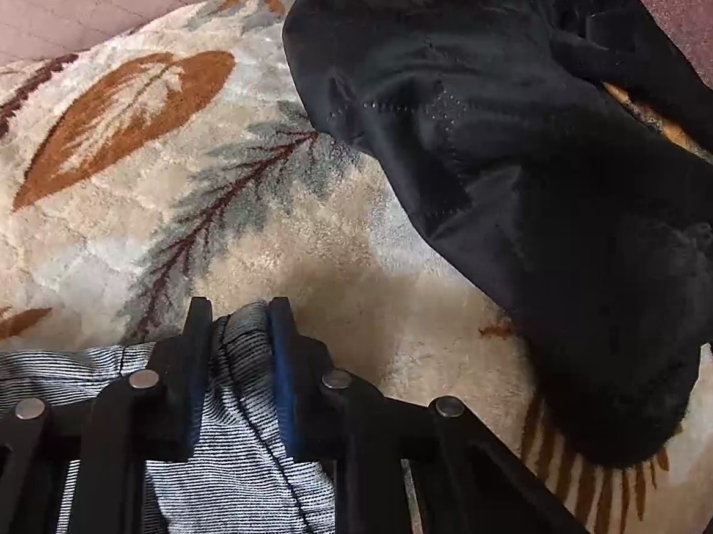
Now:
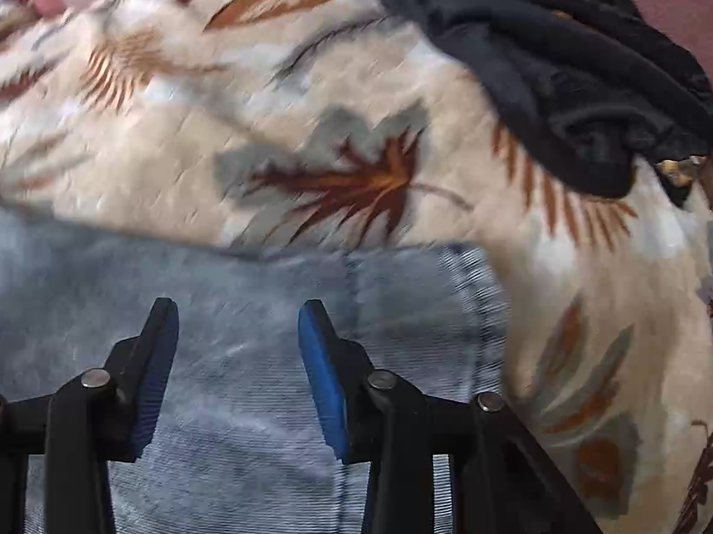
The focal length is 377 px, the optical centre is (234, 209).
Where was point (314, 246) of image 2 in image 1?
out of view
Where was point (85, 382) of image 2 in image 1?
on the gripper
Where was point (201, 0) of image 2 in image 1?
[26, 115]
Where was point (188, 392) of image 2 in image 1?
out of view
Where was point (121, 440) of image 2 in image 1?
on the gripper
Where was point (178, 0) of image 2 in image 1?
out of view
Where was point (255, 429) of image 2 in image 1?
out of view
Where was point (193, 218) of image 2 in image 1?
out of view
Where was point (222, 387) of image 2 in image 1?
out of view
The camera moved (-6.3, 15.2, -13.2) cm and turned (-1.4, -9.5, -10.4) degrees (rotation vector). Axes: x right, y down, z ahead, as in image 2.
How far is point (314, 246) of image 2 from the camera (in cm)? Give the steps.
Match in image 1: out of view, so can't triangulate
Depth ≈ 18.9 cm
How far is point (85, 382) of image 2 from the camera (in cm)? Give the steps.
Match in image 1: it moves with the camera, so can't triangulate
Depth ≈ 7.2 cm
